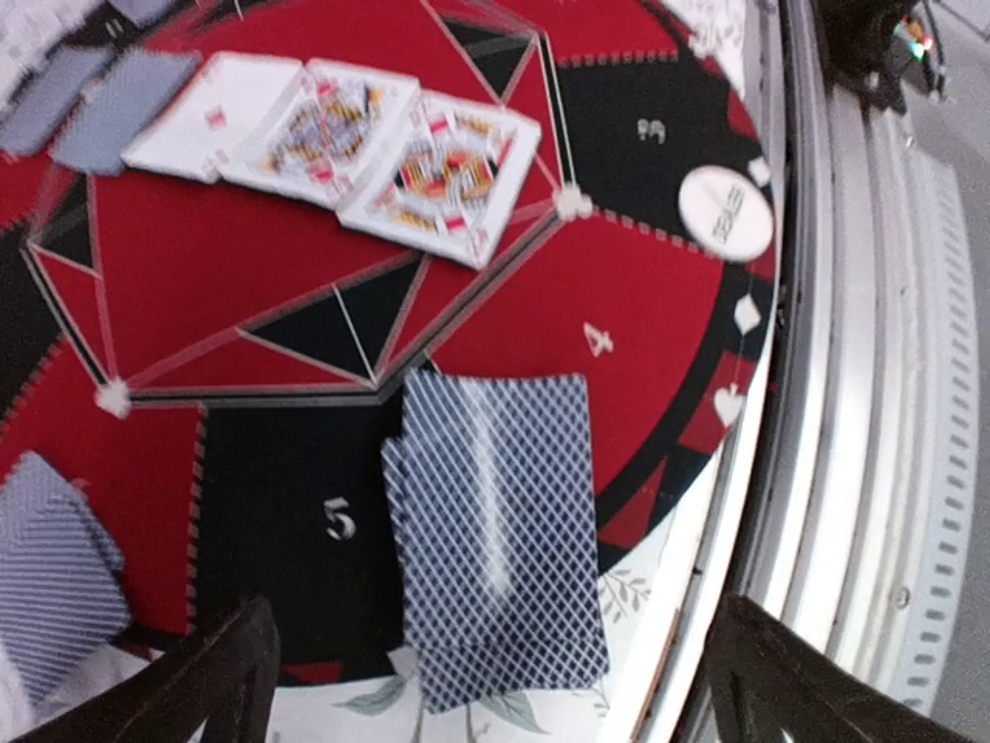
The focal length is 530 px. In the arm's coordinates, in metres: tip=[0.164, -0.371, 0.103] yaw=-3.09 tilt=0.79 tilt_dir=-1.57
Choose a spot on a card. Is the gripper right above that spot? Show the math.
Card: pixel (441, 194)
Where the gripper would land: (483, 602)
Gap right in the picture ≈ -0.017 m
Gap up in the picture ≈ 0.155 m
Picture right, in the arm's axes = (cos(yaw), sin(yaw)) = (cos(-3.09), sin(-3.09)) = (-0.999, -0.052)
Picture up, in the arm's axes = (-sin(yaw), cos(yaw)) = (0.052, -0.999)
Move = gap right × picture right + gap up × picture up = -0.017 × (-0.999, -0.052) + 0.155 × (0.052, -0.999) = (0.025, -0.154) m
Goal = tip + move = (0.164, -0.371) + (0.025, -0.154) = (0.189, -0.525) m
Length of the move = √(0.025² + (-0.154)²) = 0.156 m
Lined up (within 0.02 m)? 0.156 ≥ 0.02, so no
